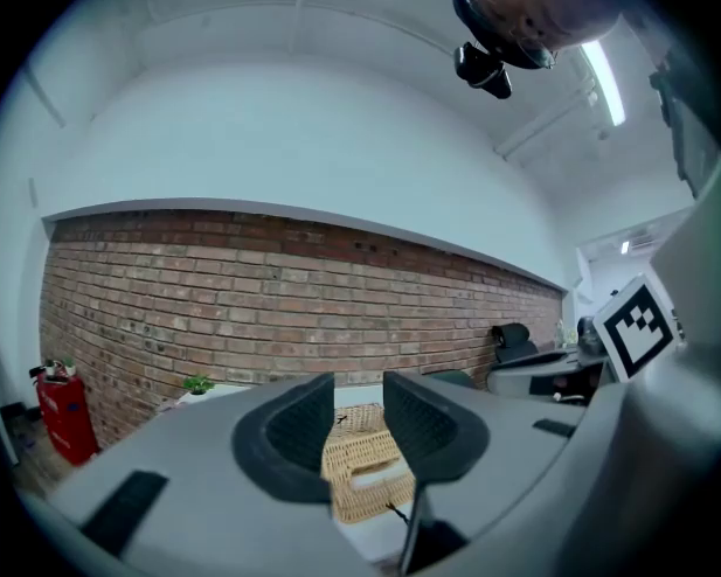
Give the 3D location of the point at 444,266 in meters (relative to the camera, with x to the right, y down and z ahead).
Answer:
(0.475, -0.122, 0.941)

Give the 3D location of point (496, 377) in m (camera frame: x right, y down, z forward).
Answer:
(0.143, 0.094, 0.148)

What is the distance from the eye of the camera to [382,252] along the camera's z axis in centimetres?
82.1

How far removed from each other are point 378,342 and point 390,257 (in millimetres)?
401

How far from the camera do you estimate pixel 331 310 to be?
2.308 feet

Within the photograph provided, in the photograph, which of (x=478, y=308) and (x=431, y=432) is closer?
(x=431, y=432)

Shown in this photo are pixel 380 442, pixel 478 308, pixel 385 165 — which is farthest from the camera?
pixel 478 308

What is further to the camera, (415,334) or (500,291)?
(500,291)

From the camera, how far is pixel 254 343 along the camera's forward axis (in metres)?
0.587

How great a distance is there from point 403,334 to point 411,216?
0.540 m

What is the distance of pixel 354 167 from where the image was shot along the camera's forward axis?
26.95 inches

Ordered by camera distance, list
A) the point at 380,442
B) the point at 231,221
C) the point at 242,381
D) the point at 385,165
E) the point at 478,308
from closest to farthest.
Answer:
the point at 380,442, the point at 242,381, the point at 231,221, the point at 385,165, the point at 478,308

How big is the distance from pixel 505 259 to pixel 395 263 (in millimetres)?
808

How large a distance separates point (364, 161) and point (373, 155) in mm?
79

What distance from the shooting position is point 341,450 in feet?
0.726

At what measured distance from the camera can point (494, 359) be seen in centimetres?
100.2

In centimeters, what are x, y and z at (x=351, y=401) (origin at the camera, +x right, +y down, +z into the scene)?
(-3.2, 39.9, 56.1)

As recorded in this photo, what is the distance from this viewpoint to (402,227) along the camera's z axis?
0.713 meters

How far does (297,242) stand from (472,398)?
746 millimetres

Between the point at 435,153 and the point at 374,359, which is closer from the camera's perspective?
the point at 374,359

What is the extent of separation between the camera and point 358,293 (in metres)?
0.751

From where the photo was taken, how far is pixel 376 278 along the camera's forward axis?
31.13 inches

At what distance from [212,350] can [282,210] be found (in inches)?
23.59
